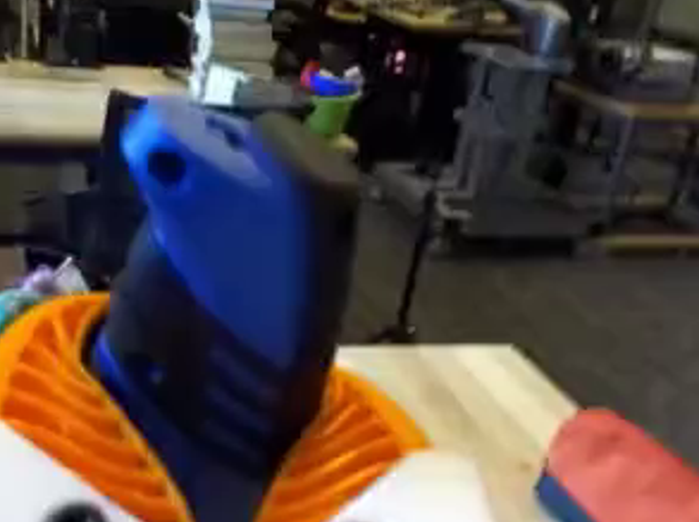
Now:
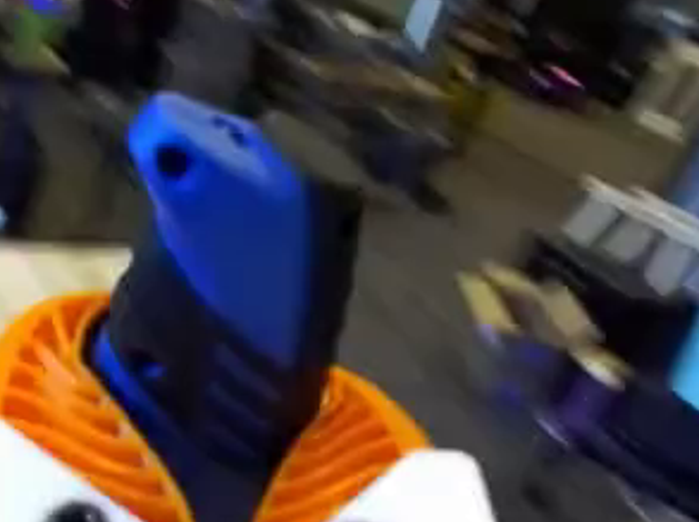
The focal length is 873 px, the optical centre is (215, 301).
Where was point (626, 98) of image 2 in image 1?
out of view
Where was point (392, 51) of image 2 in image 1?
out of view
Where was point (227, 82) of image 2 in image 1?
[527, 140]
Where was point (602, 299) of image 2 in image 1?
out of view
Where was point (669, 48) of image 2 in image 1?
out of view
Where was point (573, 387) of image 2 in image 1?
out of view
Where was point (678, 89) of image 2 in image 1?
out of view
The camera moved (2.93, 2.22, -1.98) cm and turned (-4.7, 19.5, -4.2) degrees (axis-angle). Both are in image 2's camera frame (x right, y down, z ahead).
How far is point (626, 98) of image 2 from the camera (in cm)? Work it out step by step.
Match in image 1: out of view, so can't triangulate
Depth by eye ≈ 591.7 cm
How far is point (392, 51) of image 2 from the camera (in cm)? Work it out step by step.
Match in image 1: out of view, so can't triangulate
Depth by eye ≈ 515.2 cm
